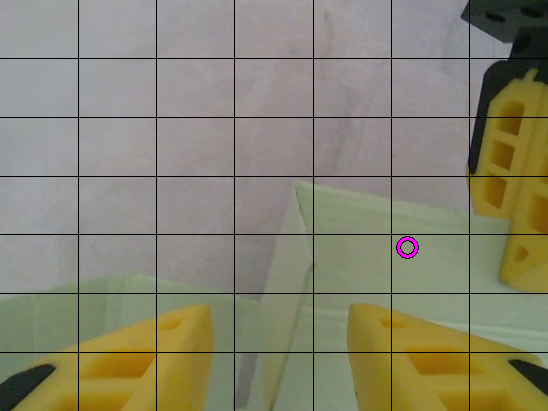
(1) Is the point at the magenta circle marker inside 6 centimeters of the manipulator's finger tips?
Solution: Yep.
